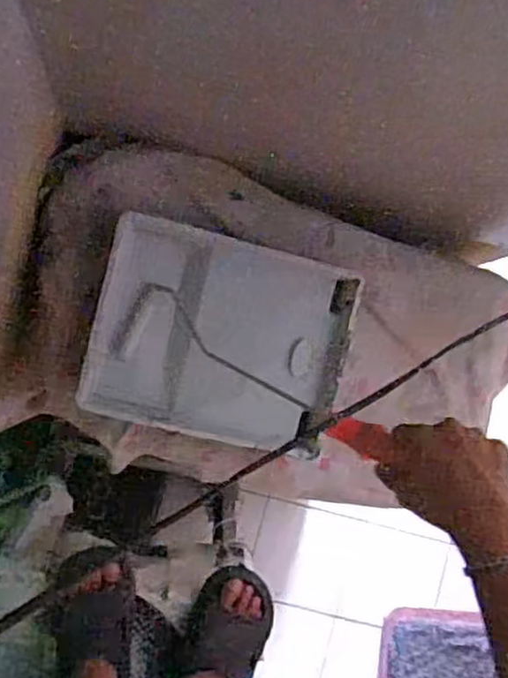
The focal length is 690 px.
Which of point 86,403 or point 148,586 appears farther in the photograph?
point 148,586

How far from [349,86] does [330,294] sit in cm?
27.4

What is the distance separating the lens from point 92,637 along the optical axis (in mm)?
994

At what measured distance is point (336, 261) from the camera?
3.188 feet

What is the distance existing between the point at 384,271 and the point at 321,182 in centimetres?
15.2

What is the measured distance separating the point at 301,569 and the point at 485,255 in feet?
4.197

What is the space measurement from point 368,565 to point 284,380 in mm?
1205

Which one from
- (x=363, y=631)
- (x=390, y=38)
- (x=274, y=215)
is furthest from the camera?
(x=363, y=631)

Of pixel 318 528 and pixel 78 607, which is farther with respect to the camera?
pixel 318 528

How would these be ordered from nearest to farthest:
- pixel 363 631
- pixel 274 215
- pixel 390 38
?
pixel 390 38, pixel 274 215, pixel 363 631

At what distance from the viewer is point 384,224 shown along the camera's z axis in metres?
0.960

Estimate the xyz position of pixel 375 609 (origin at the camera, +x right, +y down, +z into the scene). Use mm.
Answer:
(346, 769, 1964)

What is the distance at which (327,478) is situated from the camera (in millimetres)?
995

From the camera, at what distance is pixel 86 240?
1002 millimetres

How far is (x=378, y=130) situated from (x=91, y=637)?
0.824 metres

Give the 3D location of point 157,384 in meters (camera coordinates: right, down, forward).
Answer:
(-0.135, 0.064, 0.956)

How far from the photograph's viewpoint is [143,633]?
3.300 feet

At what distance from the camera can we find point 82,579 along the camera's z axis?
1.023 metres

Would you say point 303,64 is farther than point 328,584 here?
No

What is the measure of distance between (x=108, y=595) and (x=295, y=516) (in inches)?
40.58

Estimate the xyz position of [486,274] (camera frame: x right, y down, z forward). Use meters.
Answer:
(0.324, -0.090, 0.977)

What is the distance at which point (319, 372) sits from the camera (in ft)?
3.123

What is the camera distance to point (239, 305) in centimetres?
96.4
